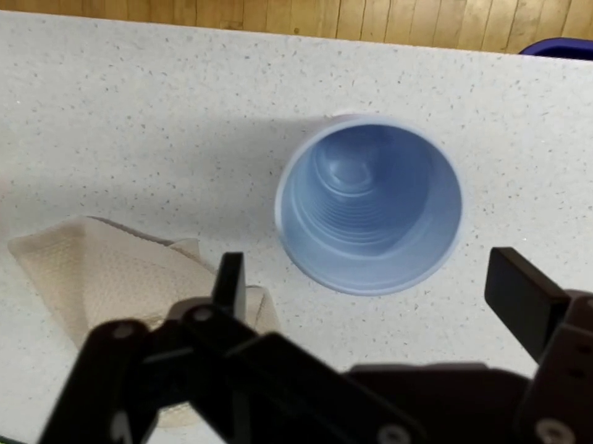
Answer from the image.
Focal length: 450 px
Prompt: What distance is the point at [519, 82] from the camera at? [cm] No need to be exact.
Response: Approximately 32 centimeters

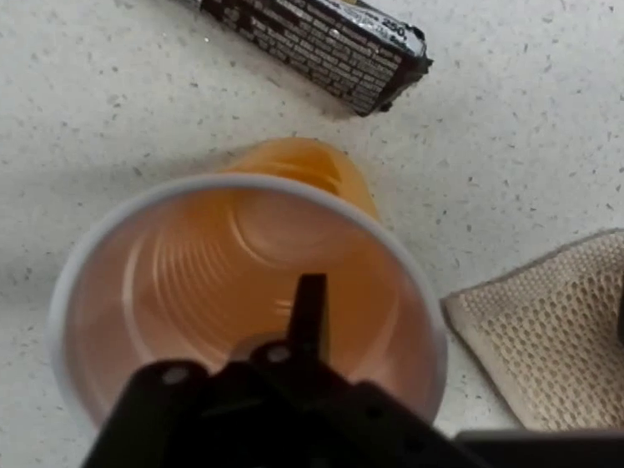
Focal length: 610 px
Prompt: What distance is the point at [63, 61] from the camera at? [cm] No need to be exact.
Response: Approximately 24 centimeters

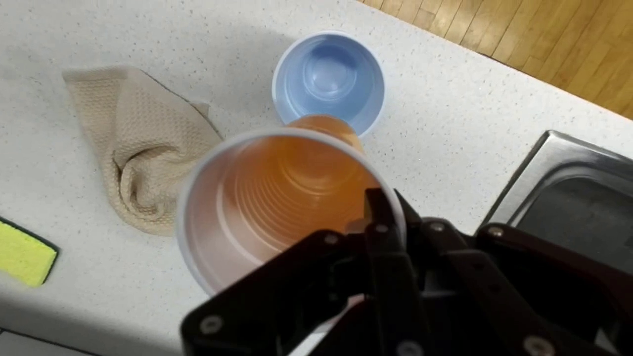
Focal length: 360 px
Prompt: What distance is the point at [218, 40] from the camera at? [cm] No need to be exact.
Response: Approximately 40 centimeters

